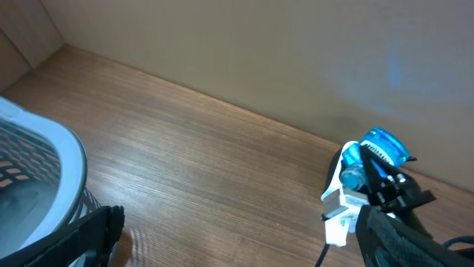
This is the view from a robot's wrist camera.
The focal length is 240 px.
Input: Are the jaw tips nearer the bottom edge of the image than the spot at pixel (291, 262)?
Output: No.
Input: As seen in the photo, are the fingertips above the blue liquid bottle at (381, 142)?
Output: No.
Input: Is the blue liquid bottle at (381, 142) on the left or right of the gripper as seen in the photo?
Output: My answer: right.
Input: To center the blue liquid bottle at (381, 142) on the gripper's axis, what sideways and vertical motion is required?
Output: Shift 23.9 centimetres right and 11.4 centimetres down.
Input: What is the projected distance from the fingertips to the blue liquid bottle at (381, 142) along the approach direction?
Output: Around 28.0 centimetres forward.
